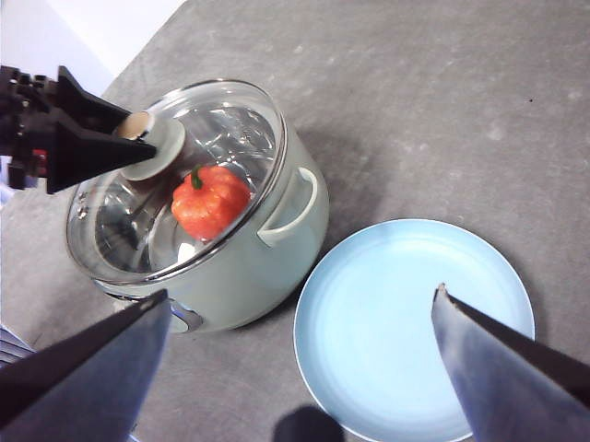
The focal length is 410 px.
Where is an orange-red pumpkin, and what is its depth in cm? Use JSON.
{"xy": [210, 203], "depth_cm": 40.5}
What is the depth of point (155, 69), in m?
0.822
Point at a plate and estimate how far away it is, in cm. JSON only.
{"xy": [415, 322], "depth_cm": 36.9}
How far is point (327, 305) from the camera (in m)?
0.406
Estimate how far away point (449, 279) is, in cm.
37.6
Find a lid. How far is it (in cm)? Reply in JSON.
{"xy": [231, 121], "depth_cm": 45.1}
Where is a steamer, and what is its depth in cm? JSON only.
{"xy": [277, 259], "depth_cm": 36.7}
